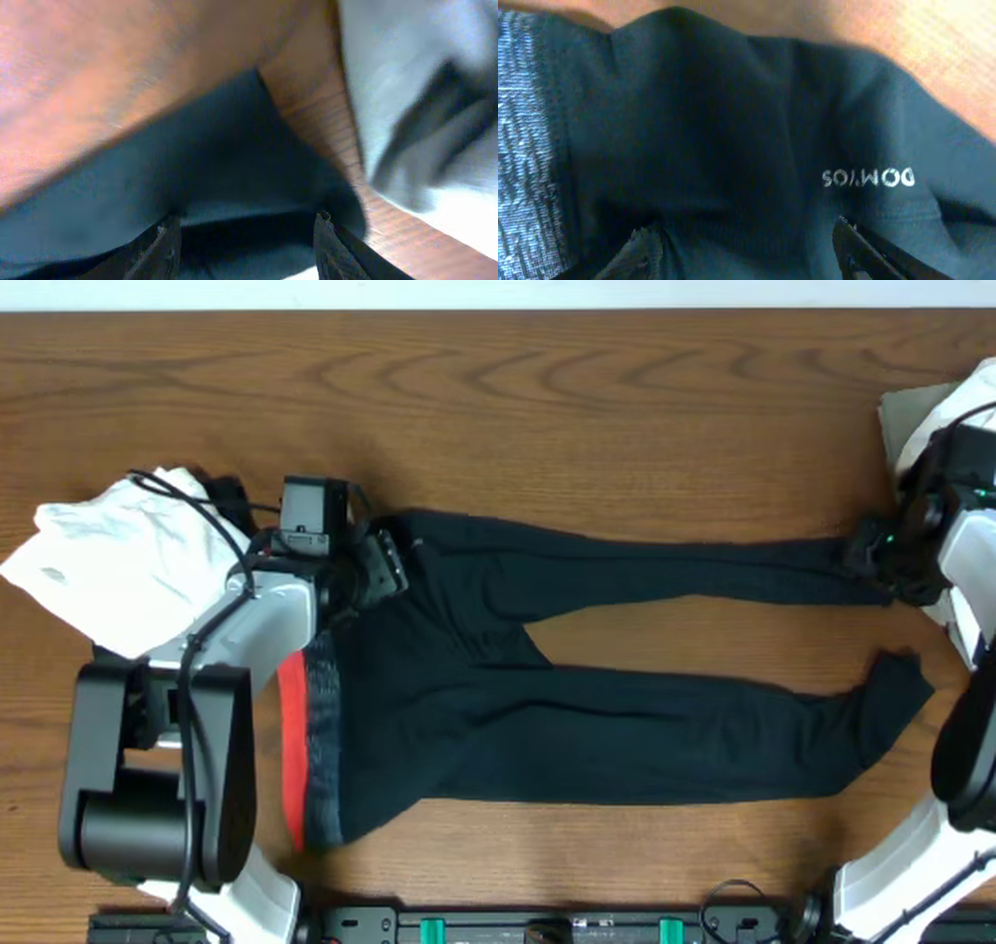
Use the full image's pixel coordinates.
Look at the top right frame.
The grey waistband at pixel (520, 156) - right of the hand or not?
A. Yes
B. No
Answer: B
